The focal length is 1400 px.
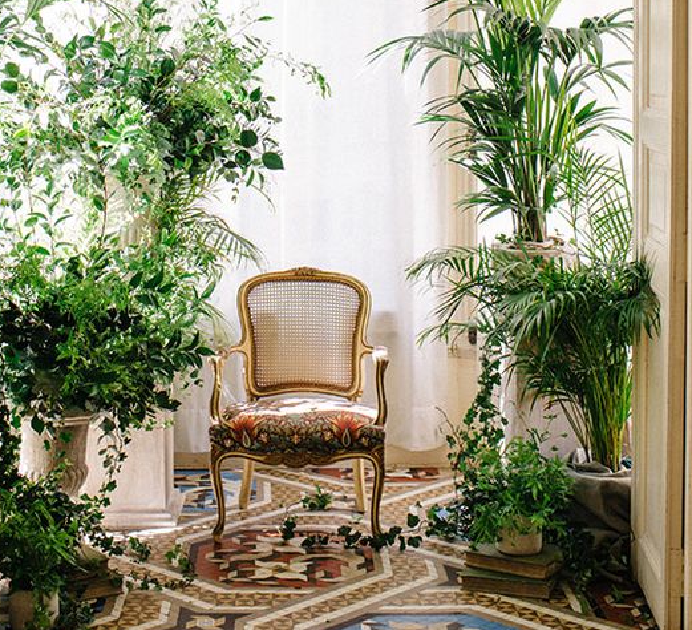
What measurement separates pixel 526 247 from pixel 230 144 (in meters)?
1.13

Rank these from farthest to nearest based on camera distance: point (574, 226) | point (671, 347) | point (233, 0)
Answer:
point (233, 0) → point (574, 226) → point (671, 347)

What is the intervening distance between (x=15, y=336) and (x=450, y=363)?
7.84ft

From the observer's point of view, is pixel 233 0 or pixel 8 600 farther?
pixel 233 0

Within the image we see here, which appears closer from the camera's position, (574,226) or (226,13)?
(574,226)

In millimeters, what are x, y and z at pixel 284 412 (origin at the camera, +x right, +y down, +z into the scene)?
(-215, 343, 4947)

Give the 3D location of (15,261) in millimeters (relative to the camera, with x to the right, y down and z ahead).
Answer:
(-1069, -173, 4494)

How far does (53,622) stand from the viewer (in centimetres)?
412

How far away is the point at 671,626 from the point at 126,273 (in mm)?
1984

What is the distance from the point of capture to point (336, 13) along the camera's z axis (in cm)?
588

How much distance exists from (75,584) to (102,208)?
49.8 inches

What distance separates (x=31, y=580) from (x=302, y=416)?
121cm

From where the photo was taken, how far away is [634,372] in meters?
4.51

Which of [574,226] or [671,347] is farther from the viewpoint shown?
[574,226]

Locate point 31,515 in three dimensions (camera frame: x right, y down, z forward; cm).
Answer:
(-92, 59, 410)

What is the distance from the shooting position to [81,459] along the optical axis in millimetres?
4598

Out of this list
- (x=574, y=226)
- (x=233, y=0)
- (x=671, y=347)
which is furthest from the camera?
(x=233, y=0)

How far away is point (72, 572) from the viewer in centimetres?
441

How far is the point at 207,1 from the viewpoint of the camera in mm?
5648

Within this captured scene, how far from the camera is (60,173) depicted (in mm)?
4763

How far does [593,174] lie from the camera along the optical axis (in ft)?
16.4

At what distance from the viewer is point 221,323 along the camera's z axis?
5.76m

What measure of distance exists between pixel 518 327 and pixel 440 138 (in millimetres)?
1664
